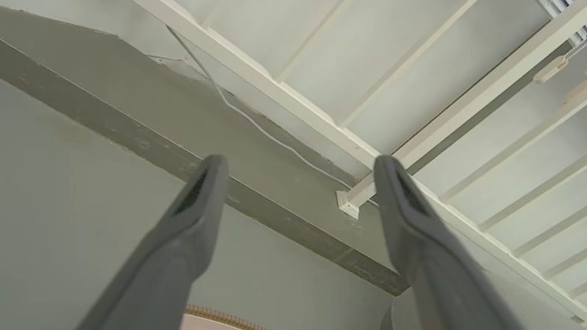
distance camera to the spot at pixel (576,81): 0.93 meters
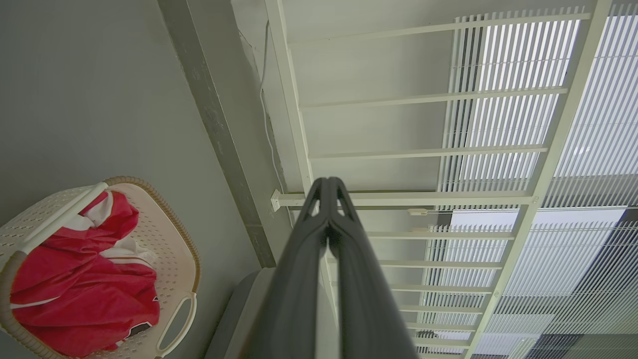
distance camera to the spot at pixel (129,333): 0.38 meters
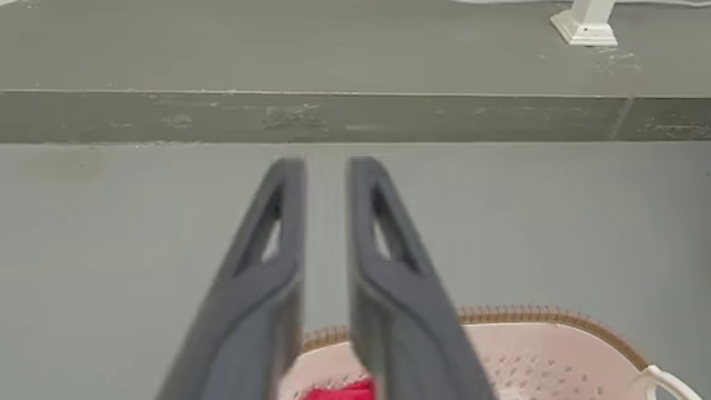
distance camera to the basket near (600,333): 0.49 meters
